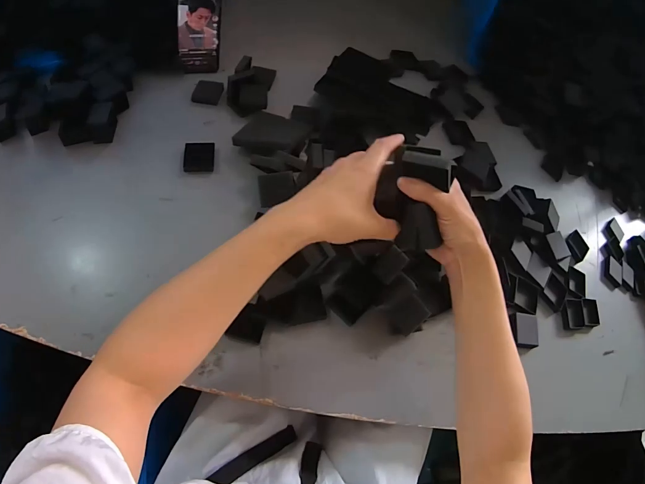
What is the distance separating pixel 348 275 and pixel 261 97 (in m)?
0.324

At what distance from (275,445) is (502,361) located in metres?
0.334

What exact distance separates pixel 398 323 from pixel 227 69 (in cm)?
53.0

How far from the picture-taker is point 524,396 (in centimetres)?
32.8

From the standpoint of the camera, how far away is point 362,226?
1.085 feet

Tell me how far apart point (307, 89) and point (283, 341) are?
0.436 metres

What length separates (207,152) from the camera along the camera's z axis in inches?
21.09

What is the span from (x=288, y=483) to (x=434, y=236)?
0.346 meters

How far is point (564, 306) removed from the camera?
0.569m

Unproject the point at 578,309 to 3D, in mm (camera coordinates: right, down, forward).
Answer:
(471, 109, 575)

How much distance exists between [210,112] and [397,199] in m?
0.373

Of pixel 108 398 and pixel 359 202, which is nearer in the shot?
pixel 108 398

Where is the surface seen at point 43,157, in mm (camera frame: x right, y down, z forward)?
(-433, -146, 473)

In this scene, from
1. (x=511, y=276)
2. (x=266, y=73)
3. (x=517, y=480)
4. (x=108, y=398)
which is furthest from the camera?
(x=266, y=73)

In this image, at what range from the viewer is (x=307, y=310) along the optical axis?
0.450 metres

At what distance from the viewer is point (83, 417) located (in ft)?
0.744

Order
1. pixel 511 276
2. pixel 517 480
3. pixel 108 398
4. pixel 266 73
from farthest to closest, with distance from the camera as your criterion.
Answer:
1. pixel 266 73
2. pixel 511 276
3. pixel 517 480
4. pixel 108 398

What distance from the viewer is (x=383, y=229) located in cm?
35.1

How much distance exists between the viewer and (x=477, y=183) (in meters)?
0.619

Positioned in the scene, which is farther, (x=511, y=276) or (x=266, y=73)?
(x=266, y=73)

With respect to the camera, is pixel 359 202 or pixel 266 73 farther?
pixel 266 73

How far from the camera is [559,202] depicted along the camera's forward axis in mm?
687

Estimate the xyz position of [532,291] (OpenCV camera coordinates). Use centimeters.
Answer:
(34.9, 7.4, 56.1)
